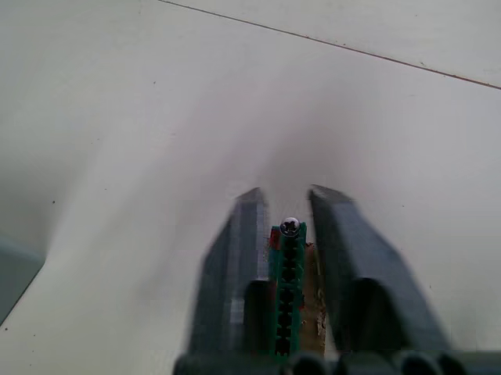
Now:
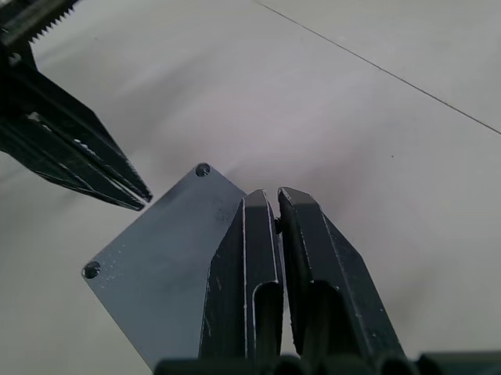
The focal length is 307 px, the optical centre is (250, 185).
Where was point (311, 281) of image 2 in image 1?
on the gripper
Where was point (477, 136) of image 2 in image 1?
[239, 35]
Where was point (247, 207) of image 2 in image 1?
on the gripper
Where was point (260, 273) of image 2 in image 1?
on the gripper
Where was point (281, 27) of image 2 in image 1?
out of view
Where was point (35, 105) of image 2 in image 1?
out of view
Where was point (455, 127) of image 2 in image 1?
[216, 32]
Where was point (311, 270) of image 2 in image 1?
on the gripper
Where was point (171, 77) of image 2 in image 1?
out of view
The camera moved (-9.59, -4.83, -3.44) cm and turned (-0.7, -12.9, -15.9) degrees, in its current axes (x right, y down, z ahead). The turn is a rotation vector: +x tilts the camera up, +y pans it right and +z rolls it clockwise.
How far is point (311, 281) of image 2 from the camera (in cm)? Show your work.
Same point in image 1: it moves with the camera, so can't triangulate
Depth: about 6.2 cm
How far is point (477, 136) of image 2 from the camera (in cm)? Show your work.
Same point in image 1: (239, 35)
Lens distortion: small
Without the rotation = (239, 35) rotated by (0.7, 12.9, 15.9) degrees = (352, 38)
Shift in x = 352 - 477 = -125 px
Pixels from centre = 352 - 250 = 102 px
Depth = (focal length * move right - pixels from centre * move ahead) / shift = (307 * (-9.59) - 102 * (-3.44)) / (-125) = (-2944.13 - (-350.88)) / (-125) = -2593.25 / (-125) = 20.7 cm
